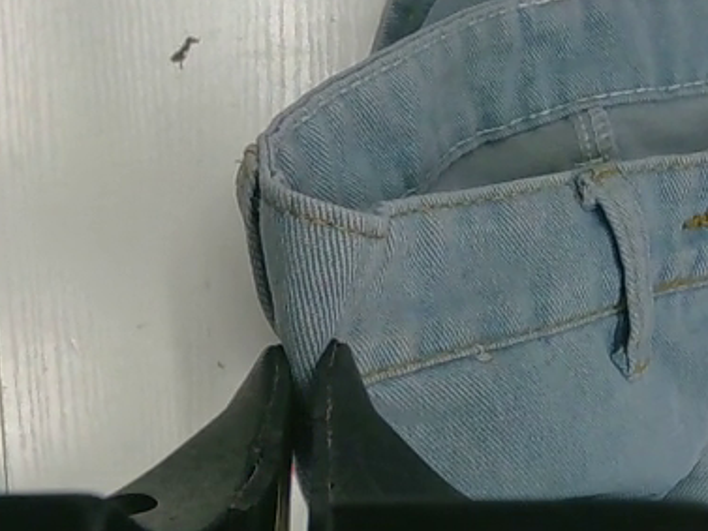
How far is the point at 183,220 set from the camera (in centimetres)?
26.5

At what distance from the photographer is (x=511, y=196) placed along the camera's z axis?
0.593ft

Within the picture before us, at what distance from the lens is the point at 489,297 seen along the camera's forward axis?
183 mm

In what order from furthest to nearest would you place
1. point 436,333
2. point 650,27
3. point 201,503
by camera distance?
1. point 650,27
2. point 436,333
3. point 201,503

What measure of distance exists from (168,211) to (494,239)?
132 mm

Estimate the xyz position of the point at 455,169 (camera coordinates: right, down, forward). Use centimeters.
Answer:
(2.9, -2.7, 21.3)

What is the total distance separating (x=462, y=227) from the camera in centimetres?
17.4

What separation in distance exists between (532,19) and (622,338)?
9.6 cm

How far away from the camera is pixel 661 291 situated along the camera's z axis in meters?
0.215

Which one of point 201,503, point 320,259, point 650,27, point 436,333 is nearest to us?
point 201,503

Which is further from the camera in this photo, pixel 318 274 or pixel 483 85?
pixel 483 85

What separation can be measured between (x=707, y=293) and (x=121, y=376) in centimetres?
19.6

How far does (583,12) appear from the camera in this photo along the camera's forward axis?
0.740 feet

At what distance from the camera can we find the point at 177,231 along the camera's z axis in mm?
265

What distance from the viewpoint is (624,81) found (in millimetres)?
233

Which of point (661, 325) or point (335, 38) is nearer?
point (661, 325)

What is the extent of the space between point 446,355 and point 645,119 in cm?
11.1

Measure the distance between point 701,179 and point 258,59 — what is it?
15.3 cm

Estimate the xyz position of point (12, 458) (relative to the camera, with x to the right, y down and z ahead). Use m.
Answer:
(-0.121, 0.068, 0.258)

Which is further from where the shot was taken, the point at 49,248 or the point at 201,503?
the point at 49,248

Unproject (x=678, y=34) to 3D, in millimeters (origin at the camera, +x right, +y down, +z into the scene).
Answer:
(105, -74, 240)

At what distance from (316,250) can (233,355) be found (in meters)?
0.143

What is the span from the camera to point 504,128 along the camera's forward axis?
221mm
